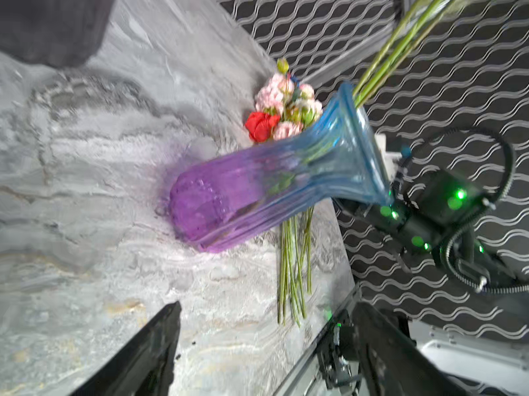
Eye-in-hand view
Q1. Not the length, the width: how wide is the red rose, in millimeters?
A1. 52 millimeters

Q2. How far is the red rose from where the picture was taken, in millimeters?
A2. 433 millimeters

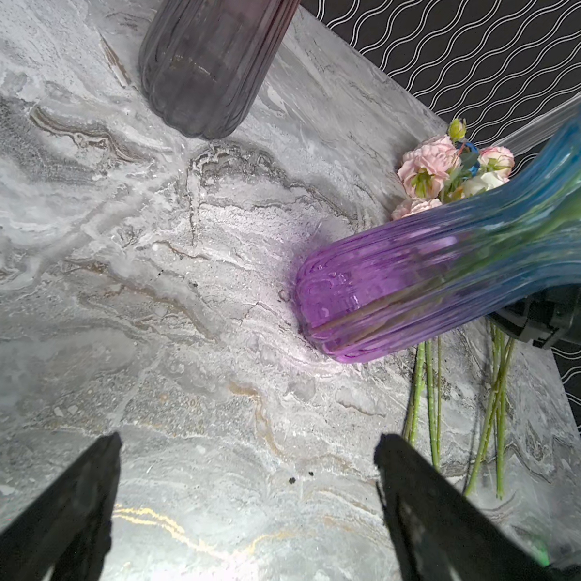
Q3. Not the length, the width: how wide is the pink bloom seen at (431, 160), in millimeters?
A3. 66 millimeters

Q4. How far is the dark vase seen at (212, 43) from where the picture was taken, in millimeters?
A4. 235 millimeters

